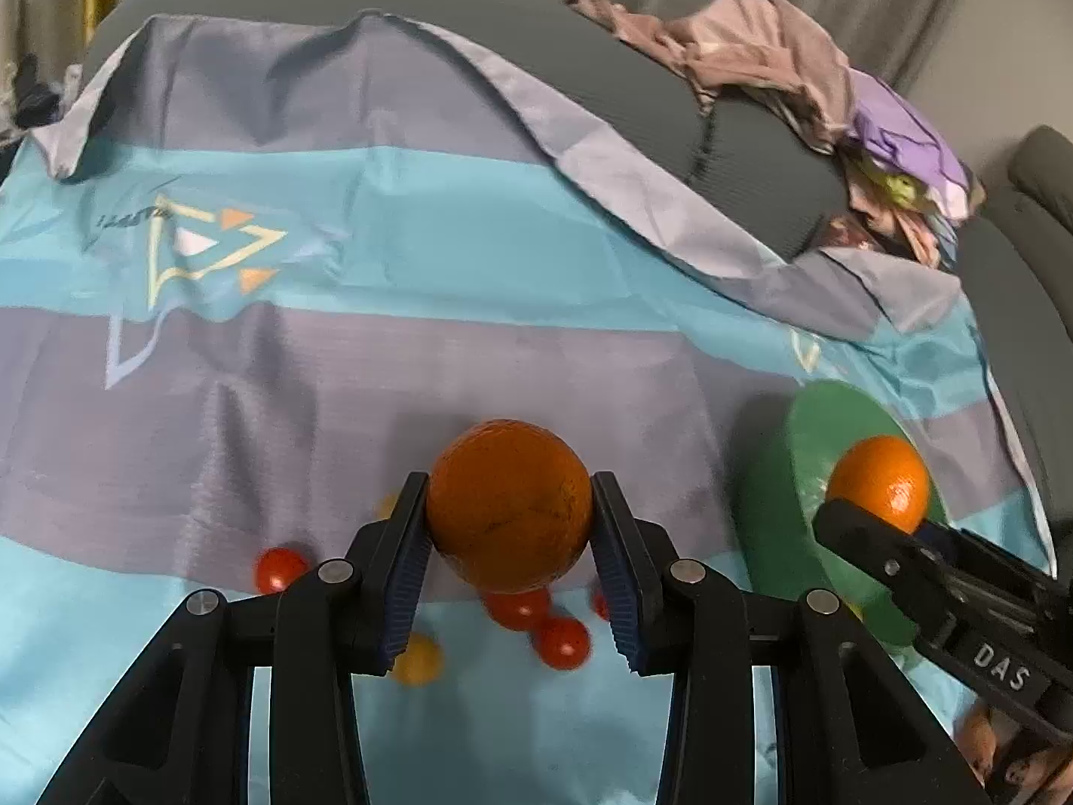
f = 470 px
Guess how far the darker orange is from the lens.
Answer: Roughly 96 mm.
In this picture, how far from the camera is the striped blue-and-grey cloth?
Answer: Maybe 331 mm.
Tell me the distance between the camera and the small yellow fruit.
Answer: Roughly 168 mm from the viewpoint.
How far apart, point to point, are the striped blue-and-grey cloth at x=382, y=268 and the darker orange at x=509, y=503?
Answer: Close to 273 mm.
